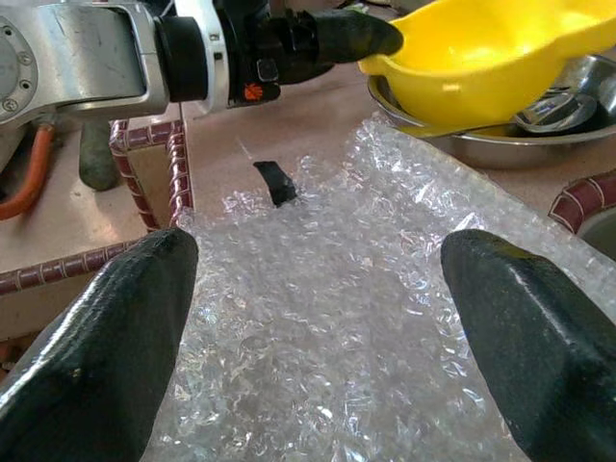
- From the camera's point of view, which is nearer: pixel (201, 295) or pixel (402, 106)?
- Pixel (201, 295).
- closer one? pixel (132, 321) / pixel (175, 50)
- Pixel (132, 321).
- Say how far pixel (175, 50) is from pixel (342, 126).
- 0.123 m.
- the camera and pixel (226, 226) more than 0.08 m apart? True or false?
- True.
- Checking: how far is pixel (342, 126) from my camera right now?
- 0.284 m.
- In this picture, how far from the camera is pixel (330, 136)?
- 0.275 m.
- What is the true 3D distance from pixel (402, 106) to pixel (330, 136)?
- 0.056 m.
